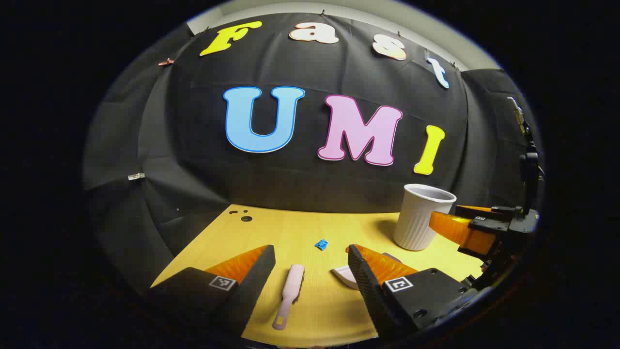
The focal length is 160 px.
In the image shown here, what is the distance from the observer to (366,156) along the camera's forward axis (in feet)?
2.00

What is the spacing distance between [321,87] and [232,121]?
376 mm

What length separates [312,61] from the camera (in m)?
0.44

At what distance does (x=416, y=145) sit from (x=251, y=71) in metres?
0.81

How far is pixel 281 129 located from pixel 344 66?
1.303 ft

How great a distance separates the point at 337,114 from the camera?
540mm

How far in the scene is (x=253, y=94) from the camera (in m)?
0.48

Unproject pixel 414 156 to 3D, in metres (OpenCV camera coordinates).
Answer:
(0.502, -0.115, 0.619)

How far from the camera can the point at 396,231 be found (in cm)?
49.9

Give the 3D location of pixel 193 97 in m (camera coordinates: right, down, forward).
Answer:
(-0.517, -0.405, 0.445)

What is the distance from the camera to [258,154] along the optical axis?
59.8 cm

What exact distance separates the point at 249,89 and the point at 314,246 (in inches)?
27.51

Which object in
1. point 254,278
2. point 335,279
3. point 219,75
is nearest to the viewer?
point 254,278

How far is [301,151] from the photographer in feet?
1.98

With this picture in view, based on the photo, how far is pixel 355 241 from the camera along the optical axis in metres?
0.52

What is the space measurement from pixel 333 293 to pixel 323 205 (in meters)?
0.46

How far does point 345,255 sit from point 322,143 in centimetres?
47.1

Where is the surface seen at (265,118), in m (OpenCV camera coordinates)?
(-0.170, -0.256, 0.533)

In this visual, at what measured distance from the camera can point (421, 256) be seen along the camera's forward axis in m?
0.38

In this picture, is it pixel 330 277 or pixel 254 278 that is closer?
pixel 254 278

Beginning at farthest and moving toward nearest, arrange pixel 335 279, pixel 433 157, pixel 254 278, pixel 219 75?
pixel 433 157
pixel 219 75
pixel 335 279
pixel 254 278

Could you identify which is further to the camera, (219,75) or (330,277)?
(219,75)

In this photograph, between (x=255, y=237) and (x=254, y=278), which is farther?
(x=255, y=237)
